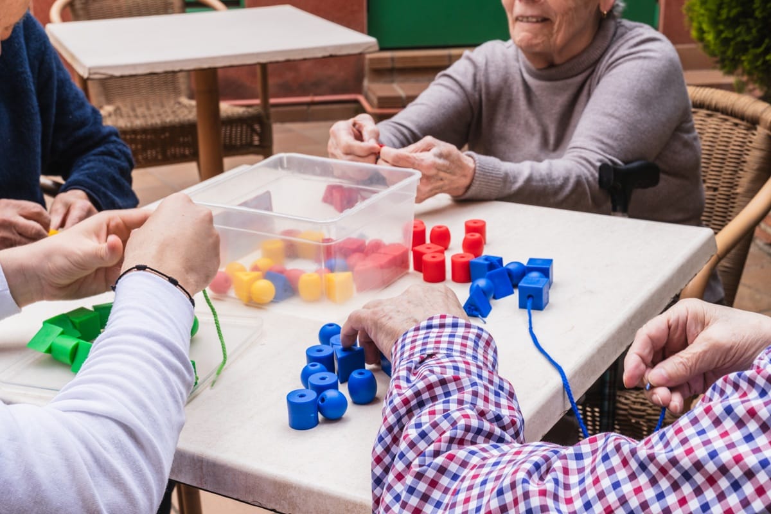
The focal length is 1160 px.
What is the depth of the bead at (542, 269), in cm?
138.1
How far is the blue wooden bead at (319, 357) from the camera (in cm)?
116.4
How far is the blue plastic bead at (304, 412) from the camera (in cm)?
96.7
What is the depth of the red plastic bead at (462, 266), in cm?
141.1
